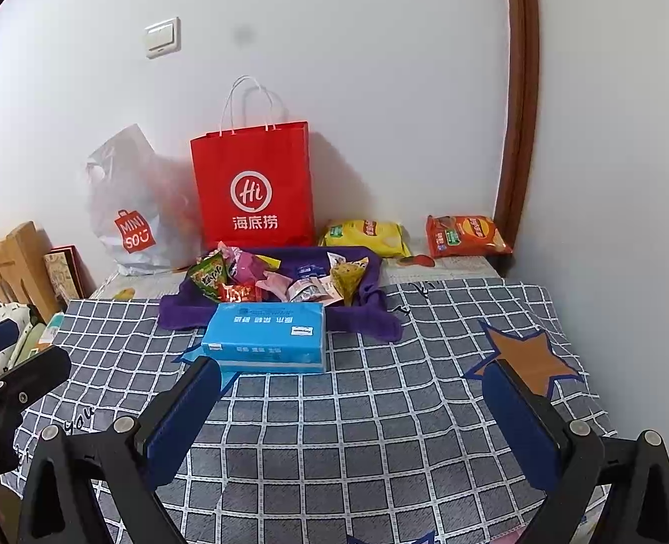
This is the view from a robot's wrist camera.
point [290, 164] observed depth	53cm
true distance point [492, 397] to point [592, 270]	50cm
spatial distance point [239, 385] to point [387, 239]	42cm
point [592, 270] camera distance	40cm
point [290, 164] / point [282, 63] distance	23cm
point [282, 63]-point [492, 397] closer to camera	Point [492, 397]
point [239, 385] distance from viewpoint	36cm
